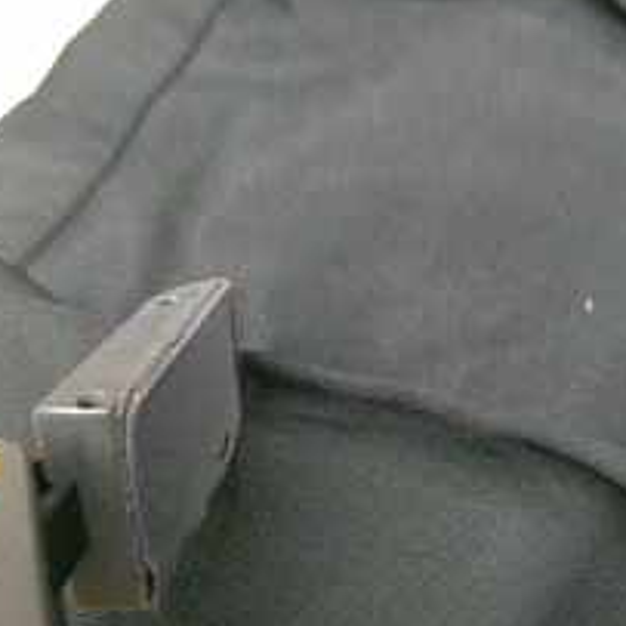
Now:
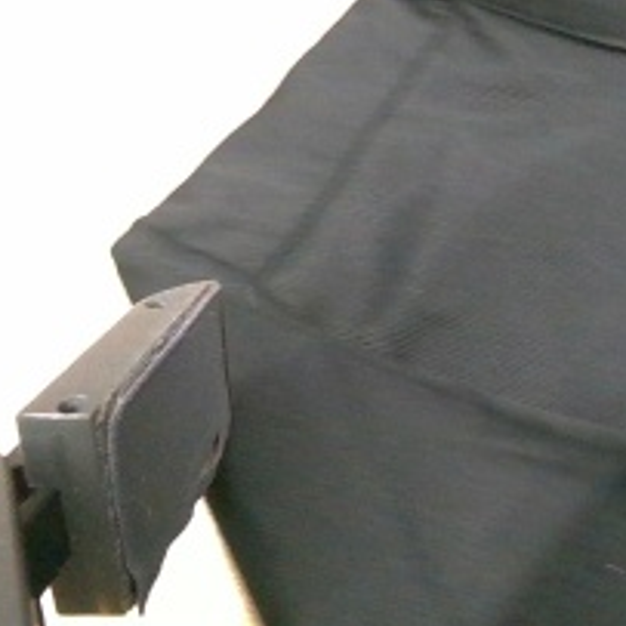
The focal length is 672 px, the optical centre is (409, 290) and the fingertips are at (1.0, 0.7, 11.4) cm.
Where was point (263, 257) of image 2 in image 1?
[26, 243]
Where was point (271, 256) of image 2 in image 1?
[35, 242]
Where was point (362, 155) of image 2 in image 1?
[142, 128]
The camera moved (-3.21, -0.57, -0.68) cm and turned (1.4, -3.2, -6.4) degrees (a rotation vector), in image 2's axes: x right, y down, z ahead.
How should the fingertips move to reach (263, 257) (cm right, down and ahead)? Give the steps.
Match in image 1: (26, 243)
Lens distortion: small
Corrected for the turn = (26, 243) rotated by (-1.4, 3.2, 6.4) degrees = (81, 222)
Parallax in x = 81 - 263 = -182 px
Pixels from centre = 81 - 409 = -328 px
Depth = (focal length · move right - pixels from centre · move ahead) / parallax = (672 · (-3.21) - (-328) · (-0.68)) / (-182) = (-2157.12 - 223.04) / (-182) = -2380.16 / (-182) = 13.1 cm
Right of the camera = (x - centre x) · depth / focal length = (263 - 409) · 13.1 / 672 = -2.8 cm
Down from the camera = (y - centre y) · depth / focal length = (257 - 290) · 13.1 / 672 = -0.6 cm
From the fingertips = (right, down, depth) - fingertips = (-2.8, -0.6, 13.1) - (1.0, 0.7, 11.4) = (-3.8, -1.3, 1.7) cm
Is that point where the fingertips would close? no
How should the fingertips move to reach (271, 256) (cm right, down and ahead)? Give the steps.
Match in image 1: (35, 242)
Lens distortion: small
Corrected for the turn = (35, 242) rotated by (-1.4, 3.2, 6.4) degrees = (90, 222)
Parallax in x = 90 - 271 = -181 px
Pixels from centre = 90 - 409 = -319 px
Depth = (focal length · move right - pixels from centre · move ahead) / parallax = (672 · (-3.21) - (-319) · (-0.68)) / (-181) = (-2157.12 - 216.92) / (-181) = -2374.04 / (-181) = 13.1 cm
Right of the camera = (x - centre x) · depth / focal length = (271 - 409) · 13.1 / 672 = -2.7 cm
Down from the camera = (y - centre y) · depth / focal length = (256 - 290) · 13.1 / 672 = -0.7 cm
From the fingertips = (right, down, depth) - fingertips = (-2.7, -0.7, 13.1) - (1.0, 0.7, 11.4) = (-3.7, -1.4, 1.7) cm
Is that point where the fingertips would close? no
